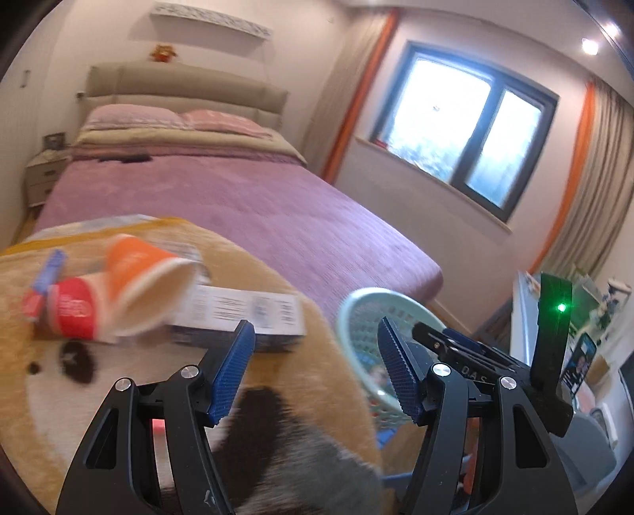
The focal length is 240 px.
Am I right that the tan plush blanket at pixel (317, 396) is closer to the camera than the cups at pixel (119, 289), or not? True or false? false
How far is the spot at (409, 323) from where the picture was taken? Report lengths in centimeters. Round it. about 48 cm
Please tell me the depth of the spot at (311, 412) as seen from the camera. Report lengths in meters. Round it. about 0.20 m
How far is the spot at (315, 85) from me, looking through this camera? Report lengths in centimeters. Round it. about 222 cm
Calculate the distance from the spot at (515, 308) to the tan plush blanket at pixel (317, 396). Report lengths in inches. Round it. about 44 in
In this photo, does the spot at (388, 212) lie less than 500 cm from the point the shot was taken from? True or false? true
